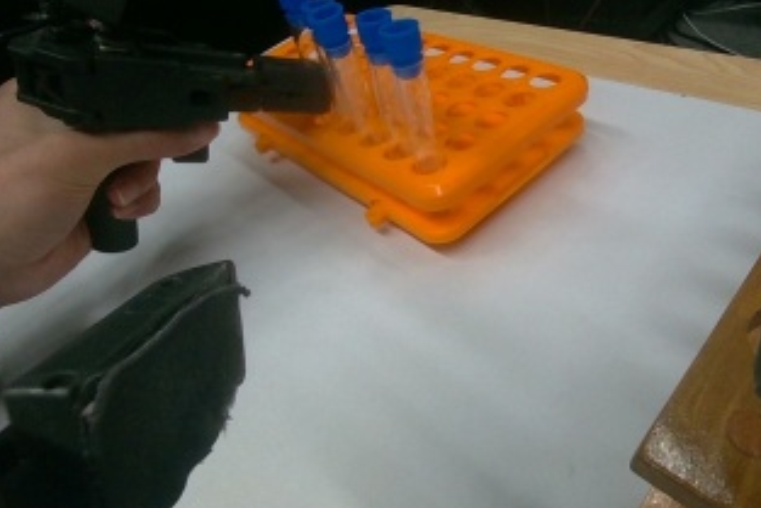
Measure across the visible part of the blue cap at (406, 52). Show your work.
Physical size ~ 2.2 cm
Endpoints: (396, 20), (413, 73)
Size in pixels = sqrt((413 - 396)**2 + (73 - 20)**2) = 56 px
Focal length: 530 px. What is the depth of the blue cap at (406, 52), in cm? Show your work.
Depth = focal length * physical size / size in pixels = 530 * 2.2 / 56 = 20.8 cm
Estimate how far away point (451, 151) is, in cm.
26.4
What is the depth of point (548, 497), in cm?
18.5
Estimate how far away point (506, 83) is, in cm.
29.7
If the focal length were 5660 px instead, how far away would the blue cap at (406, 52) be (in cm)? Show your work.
Depth = focal length * physical size / size in pixels = 5660 * 2.2 / 56 = 222.4 cm
